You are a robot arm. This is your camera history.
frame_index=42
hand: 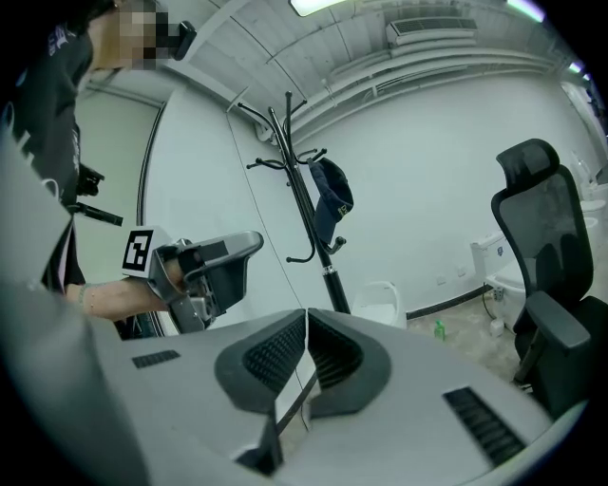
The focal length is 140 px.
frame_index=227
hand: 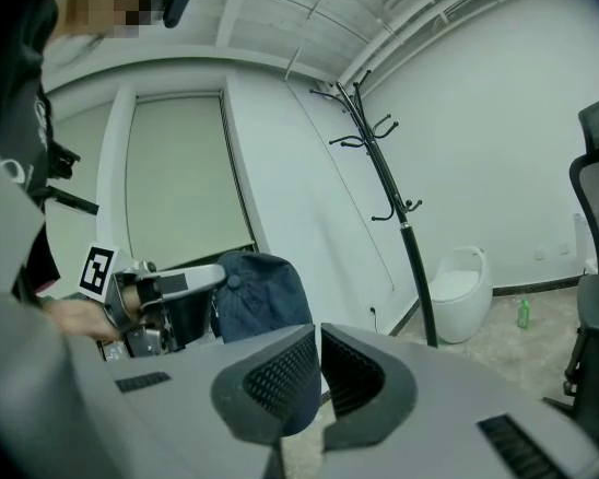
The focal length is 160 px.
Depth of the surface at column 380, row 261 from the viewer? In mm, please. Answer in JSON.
{"value_mm": 1315}

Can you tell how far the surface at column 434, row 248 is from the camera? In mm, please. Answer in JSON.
{"value_mm": 1390}

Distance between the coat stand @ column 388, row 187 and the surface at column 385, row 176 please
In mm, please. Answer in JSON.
{"value_mm": 49}

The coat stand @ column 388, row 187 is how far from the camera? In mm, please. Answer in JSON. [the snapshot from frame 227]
{"value_mm": 607}

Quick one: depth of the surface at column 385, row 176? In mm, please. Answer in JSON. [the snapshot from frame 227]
{"value_mm": 608}

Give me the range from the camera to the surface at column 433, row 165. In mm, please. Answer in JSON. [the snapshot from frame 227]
{"value_mm": 1229}

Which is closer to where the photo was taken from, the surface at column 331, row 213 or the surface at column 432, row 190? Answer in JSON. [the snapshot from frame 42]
{"value": "surface at column 331, row 213"}

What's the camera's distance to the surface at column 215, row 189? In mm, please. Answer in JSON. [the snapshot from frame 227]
{"value_mm": 1055}

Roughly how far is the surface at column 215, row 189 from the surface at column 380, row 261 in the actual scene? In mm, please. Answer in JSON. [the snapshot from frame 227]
{"value_mm": 1406}

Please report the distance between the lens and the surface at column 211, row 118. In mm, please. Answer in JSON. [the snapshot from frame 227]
{"value_mm": 1126}

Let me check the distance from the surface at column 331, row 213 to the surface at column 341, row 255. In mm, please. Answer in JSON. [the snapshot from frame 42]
{"value_mm": 1270}

